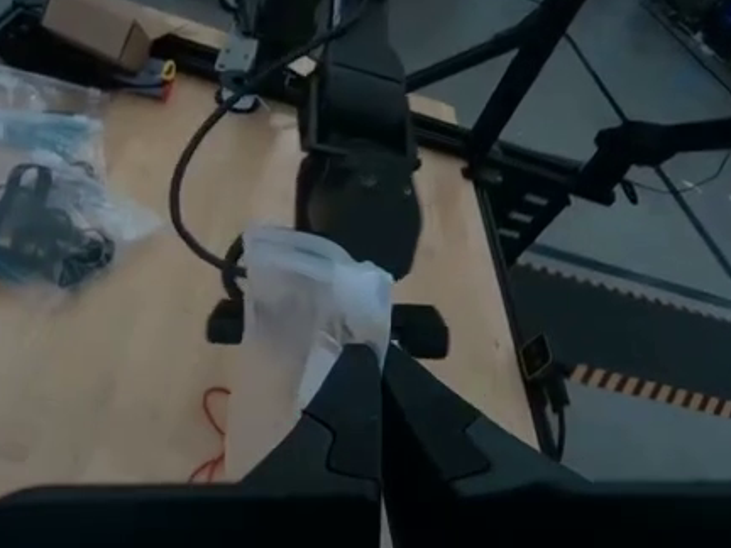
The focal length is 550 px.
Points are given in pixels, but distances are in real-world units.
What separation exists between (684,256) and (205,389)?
8.854 ft

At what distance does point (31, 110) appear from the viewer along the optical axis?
0.631m

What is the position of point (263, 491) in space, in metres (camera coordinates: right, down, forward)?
(-0.007, 0.014, 0.035)

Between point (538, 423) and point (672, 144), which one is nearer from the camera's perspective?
point (538, 423)

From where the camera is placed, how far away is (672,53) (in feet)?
17.228

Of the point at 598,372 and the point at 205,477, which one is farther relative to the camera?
the point at 598,372

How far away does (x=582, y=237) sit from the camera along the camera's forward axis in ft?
7.959

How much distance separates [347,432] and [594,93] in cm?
416.6

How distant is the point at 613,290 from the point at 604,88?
2.295 metres

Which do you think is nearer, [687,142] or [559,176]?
[687,142]

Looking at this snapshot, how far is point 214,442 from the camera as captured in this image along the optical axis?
45.1 cm

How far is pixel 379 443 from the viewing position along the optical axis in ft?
0.225

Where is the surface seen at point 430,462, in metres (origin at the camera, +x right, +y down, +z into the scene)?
(0.008, 0.023, 0.068)

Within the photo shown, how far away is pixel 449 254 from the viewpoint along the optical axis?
0.745m

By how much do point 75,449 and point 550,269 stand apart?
1.976 m

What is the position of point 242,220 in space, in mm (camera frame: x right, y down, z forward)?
(-147, -64, 646)

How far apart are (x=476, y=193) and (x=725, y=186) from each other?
321.2cm

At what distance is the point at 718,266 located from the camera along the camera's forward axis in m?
2.671

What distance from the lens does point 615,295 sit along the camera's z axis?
2.130 metres

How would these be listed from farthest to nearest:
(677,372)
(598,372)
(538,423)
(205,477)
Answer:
(677,372) > (598,372) > (538,423) > (205,477)

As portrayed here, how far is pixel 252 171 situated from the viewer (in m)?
0.716

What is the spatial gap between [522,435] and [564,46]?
4.291 metres

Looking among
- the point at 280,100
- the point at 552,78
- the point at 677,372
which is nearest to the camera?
the point at 280,100
